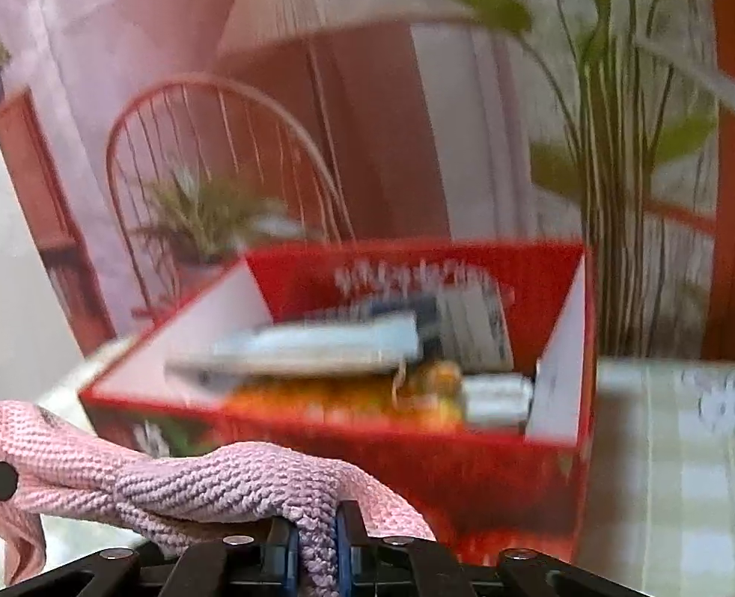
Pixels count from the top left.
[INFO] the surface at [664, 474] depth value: 33.9 centimeters
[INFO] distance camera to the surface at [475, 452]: 22.8 centimeters
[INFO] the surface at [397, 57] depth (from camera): 51.6 centimeters
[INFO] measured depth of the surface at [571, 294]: 40.5 centimeters
